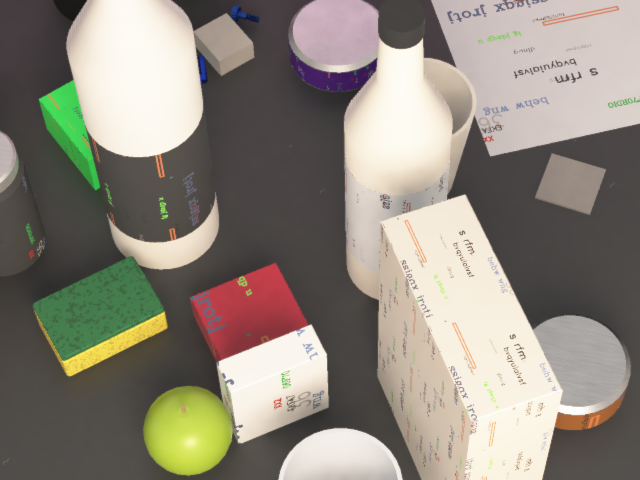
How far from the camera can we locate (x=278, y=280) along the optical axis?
1230mm

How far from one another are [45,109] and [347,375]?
33.9cm

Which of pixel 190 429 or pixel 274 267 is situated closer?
pixel 190 429

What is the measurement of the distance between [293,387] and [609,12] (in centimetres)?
48.3

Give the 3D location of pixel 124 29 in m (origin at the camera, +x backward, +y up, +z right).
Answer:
(-1.054, 0.139, -0.129)

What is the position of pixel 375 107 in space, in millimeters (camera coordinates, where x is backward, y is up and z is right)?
(-1076, 90, 38)

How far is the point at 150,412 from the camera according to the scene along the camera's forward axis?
1.150 metres

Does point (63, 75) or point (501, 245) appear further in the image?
point (63, 75)

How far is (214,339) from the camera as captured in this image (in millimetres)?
1204

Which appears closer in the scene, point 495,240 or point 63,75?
point 495,240

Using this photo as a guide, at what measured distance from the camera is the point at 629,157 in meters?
1.320

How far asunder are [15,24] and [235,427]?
0.460m

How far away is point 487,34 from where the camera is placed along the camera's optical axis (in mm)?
1394

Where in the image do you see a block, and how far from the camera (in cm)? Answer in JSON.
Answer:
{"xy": [223, 44], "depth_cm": 136.9}

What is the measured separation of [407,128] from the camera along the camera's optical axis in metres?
1.078

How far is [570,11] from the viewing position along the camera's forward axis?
140.5cm

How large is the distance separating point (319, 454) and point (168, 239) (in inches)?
8.96

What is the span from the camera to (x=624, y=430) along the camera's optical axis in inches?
46.75

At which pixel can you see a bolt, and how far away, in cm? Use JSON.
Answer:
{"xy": [242, 15], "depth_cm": 139.9}
